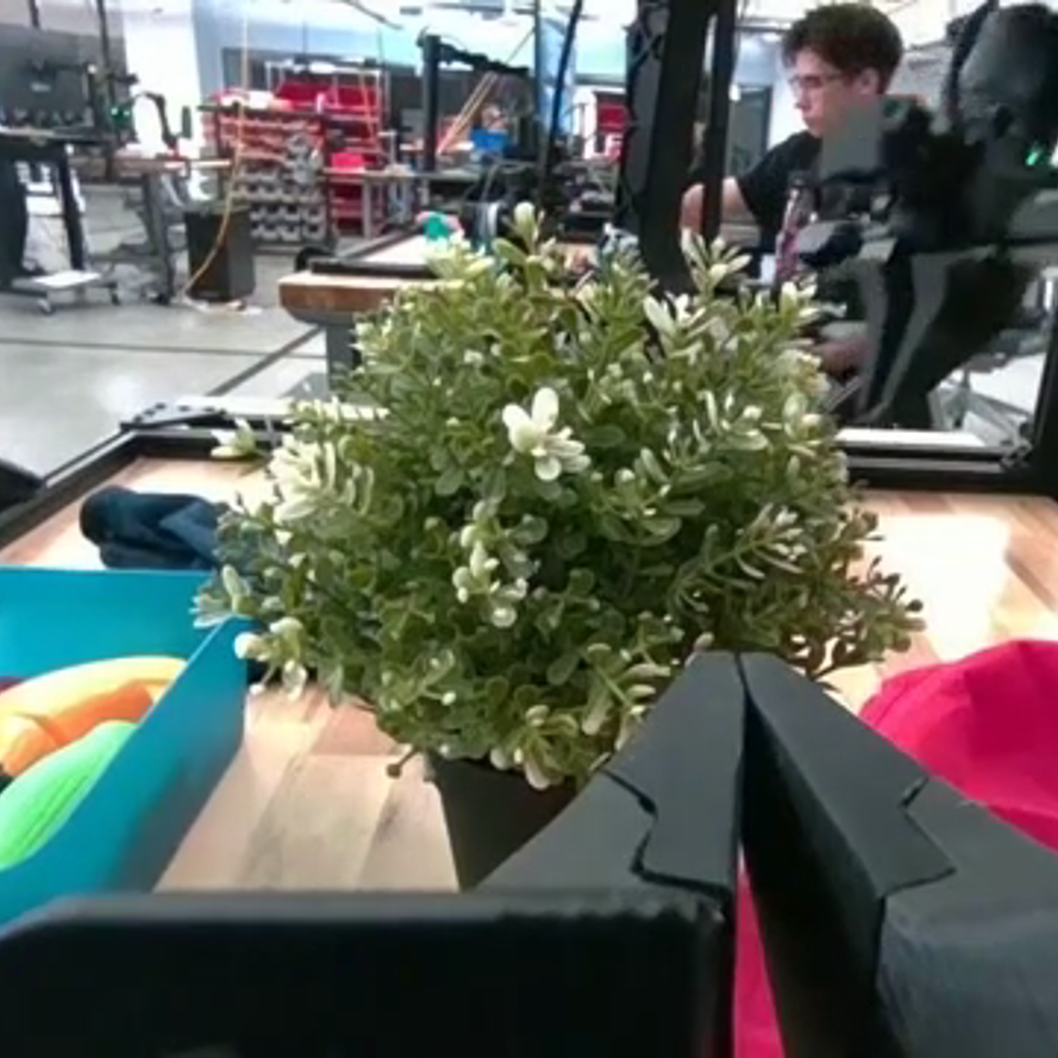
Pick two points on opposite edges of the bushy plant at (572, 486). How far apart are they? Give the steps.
Real size ~ 15.3 cm
Edge pixels: (252, 616), (821, 386)
Size in pixels = sqrt((821 - 252)**2 + (616 - 386)**2) = 614 px
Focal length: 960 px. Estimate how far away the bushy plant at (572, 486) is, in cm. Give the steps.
Depth = focal length * real size / size in pixels = 960 * 15.3 / 614 = 23.9 cm
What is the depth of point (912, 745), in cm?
37.4
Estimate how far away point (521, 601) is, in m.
0.220
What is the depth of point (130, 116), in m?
4.422
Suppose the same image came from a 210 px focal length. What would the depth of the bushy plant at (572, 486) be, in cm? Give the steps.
Depth = focal length * real size / size in pixels = 210 * 15.3 / 614 = 5.2 cm
